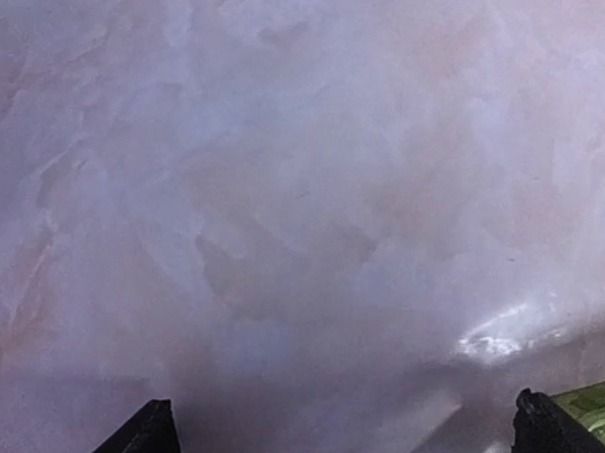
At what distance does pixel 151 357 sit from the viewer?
104mm

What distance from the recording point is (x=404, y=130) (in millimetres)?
108

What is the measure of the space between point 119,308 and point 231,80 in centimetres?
5.9

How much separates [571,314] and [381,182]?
0.06 m

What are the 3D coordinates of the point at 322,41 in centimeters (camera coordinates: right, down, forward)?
(0.4, -4.4, 10.8)

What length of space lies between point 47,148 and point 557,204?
0.13m

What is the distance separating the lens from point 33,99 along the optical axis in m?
0.11

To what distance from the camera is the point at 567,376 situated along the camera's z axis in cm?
10.5

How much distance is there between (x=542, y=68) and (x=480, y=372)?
80 millimetres

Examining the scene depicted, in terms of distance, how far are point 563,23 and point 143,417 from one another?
0.14 metres

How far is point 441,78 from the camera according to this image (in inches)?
4.27

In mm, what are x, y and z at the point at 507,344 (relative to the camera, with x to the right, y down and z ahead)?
(49, 29, 105)

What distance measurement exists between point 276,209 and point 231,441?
0.06m

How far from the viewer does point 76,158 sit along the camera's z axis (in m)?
0.11

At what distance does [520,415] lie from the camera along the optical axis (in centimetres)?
9.1

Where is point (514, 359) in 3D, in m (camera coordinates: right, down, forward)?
(0.051, 0.033, 0.105)

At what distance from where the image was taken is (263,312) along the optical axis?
105 millimetres

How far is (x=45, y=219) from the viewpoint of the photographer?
0.10 metres
